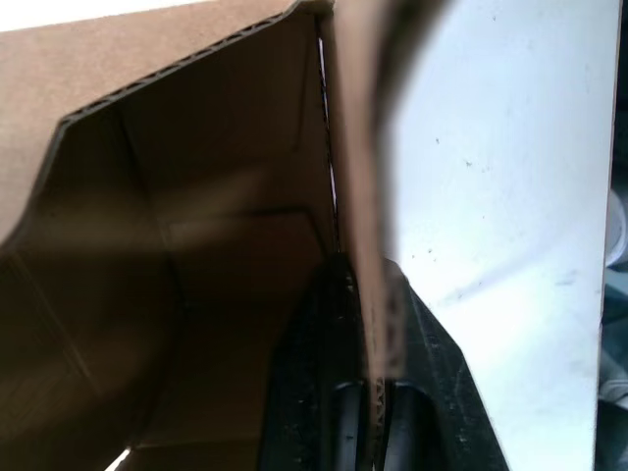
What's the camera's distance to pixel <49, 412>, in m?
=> Approximately 0.103 meters.
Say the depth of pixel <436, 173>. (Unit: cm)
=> Roughly 19.0 centimeters.
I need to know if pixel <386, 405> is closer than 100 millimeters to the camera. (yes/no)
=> Yes
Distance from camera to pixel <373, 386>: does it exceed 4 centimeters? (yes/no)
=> Yes
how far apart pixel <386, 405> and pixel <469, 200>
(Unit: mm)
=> Roughly 156 millimeters.
